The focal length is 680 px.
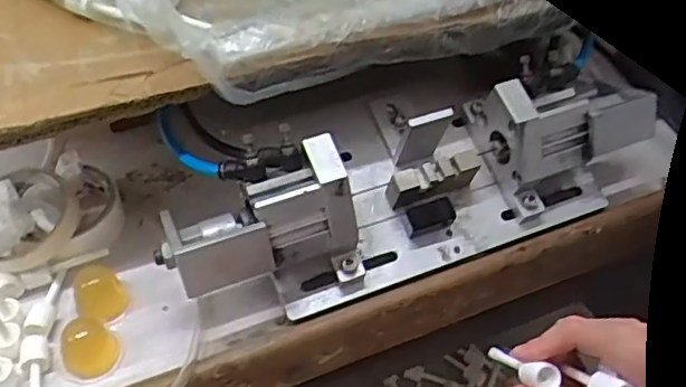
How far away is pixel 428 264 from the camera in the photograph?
51.6cm

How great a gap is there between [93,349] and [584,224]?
1.272ft

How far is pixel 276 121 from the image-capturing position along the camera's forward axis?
553 mm

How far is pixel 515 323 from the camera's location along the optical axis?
59.1cm

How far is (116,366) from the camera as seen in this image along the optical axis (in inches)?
18.79

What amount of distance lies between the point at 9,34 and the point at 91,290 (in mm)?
202

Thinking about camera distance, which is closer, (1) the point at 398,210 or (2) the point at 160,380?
(2) the point at 160,380

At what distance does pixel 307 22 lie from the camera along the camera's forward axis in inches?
19.01

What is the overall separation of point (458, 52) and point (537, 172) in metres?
0.111

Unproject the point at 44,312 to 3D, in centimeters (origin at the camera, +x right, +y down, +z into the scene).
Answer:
(-21.5, 8.6, 48.6)

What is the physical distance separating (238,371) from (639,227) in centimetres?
35.2

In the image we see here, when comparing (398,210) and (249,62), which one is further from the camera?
(398,210)

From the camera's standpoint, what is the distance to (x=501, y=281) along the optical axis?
53.6 centimetres

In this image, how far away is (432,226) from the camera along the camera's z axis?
52.0cm

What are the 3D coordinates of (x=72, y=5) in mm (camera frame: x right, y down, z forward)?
(-208, -145, 520)

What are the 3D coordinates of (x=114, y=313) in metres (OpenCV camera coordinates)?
(-0.172, 0.090, 0.509)

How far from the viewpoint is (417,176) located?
502mm

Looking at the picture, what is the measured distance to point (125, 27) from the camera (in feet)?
1.618

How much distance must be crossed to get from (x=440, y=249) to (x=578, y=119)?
14.6cm

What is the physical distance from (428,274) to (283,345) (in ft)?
0.397

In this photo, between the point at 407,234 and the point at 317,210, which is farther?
the point at 407,234
